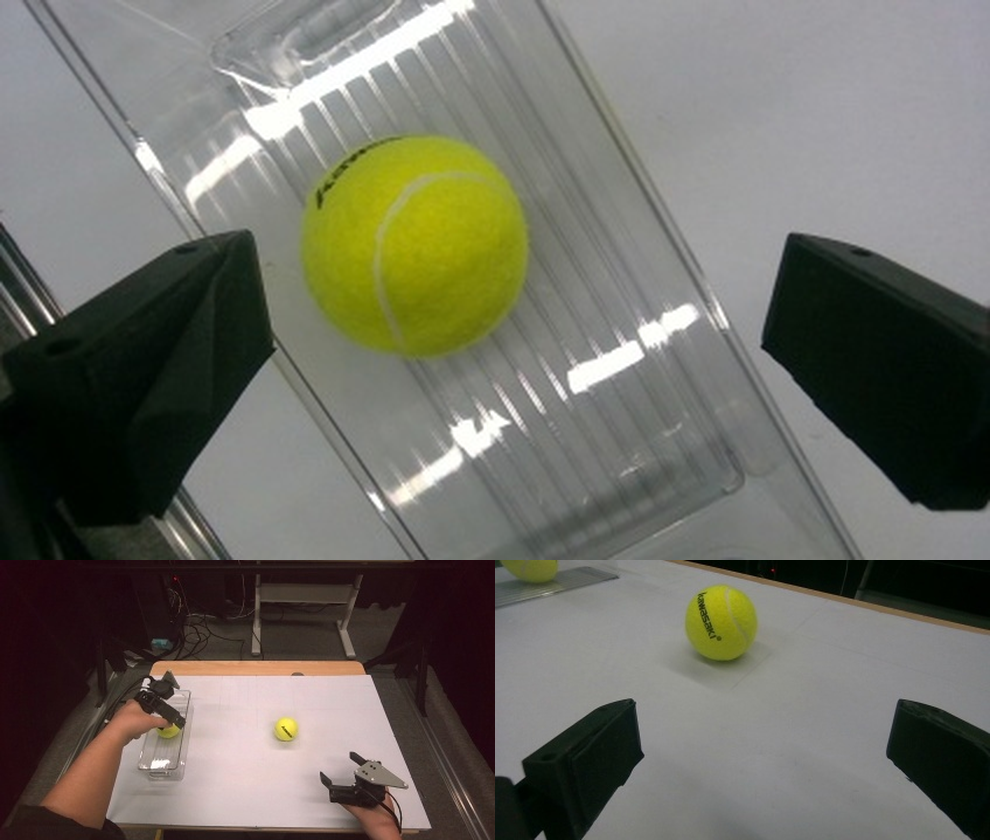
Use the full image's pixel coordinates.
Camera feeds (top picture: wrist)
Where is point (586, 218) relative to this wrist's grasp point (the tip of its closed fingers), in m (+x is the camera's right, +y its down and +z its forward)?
(0.030, -0.019, 0.082)

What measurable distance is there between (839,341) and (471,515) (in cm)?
17.0

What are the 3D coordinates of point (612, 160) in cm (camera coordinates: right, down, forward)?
(4.3, -4.5, 18.7)

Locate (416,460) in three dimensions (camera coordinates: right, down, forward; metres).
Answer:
(-0.032, 0.073, 0.205)

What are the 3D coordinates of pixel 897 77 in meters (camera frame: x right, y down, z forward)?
(0.145, -0.073, 0.182)

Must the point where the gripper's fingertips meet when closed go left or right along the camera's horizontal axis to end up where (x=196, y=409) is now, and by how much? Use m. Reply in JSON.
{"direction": "left", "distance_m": 0.046}

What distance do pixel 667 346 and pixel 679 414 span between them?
2.9 cm

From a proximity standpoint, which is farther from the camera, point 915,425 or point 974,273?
point 974,273

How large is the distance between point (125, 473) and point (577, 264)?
15.6 cm

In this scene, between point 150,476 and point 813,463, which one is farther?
point 813,463

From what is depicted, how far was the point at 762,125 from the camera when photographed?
0.185m

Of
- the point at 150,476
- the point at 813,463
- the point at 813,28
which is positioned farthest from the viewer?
the point at 813,463

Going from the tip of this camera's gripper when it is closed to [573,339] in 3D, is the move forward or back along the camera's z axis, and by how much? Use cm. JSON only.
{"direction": "forward", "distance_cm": 8.9}

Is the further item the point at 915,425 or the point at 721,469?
the point at 721,469

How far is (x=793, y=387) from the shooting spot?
0.199m

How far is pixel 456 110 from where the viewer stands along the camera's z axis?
0.185 m

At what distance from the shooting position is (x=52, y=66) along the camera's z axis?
18.5cm

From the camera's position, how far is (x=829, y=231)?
0.190m

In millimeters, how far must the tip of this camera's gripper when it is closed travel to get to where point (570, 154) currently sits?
92

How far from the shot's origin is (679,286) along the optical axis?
19.4 cm

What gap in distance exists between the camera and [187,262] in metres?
0.072

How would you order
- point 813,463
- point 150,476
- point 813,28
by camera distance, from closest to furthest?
point 150,476
point 813,28
point 813,463

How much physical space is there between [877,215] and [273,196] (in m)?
0.227

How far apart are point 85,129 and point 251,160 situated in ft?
0.208

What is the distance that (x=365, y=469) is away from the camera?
206 millimetres

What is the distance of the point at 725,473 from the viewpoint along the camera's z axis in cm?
20.5

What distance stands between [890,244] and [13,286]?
13.31 inches
